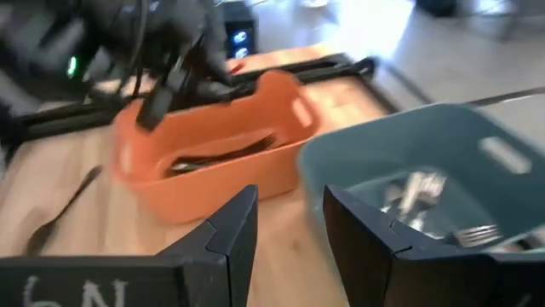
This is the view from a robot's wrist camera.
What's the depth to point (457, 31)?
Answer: 272.8 cm.
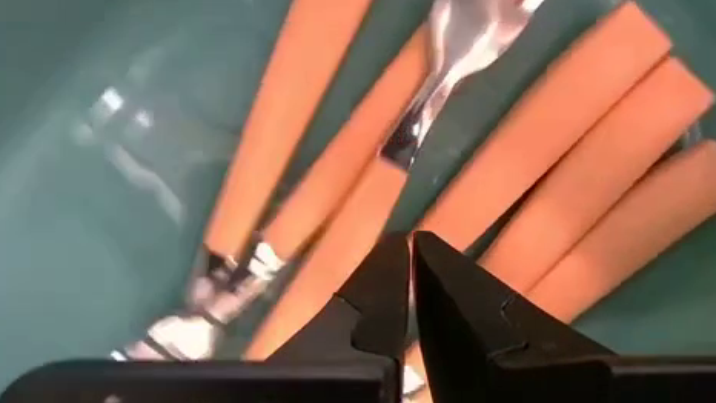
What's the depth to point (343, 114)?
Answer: 13.0 cm.
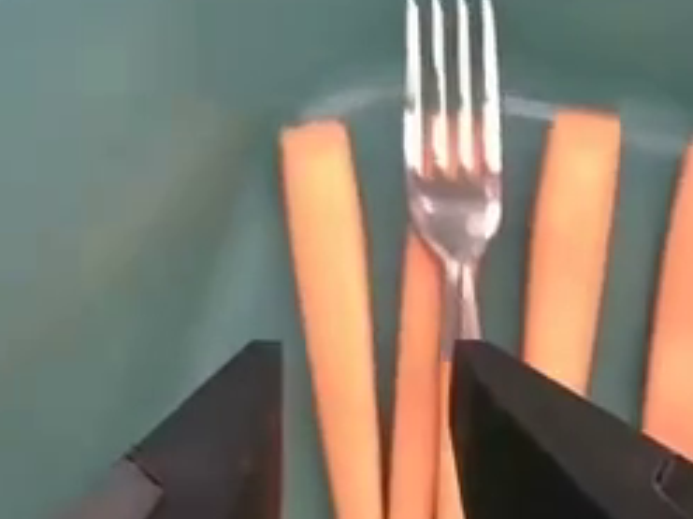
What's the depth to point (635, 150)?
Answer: 24.1 cm.
